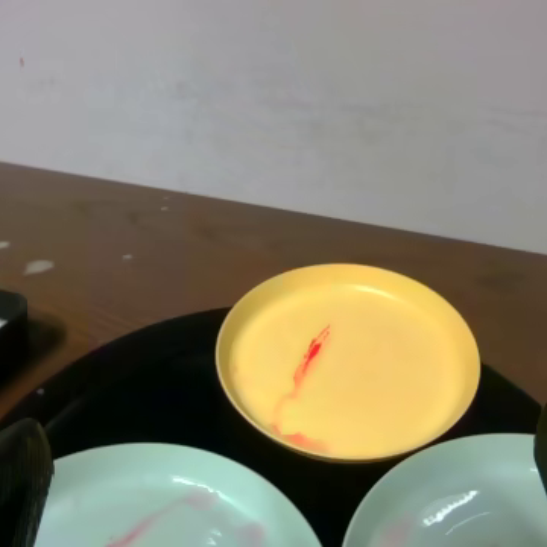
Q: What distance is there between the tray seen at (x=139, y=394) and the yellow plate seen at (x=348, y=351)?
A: Approx. 15 cm.
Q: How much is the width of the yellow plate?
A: Approx. 18 cm.
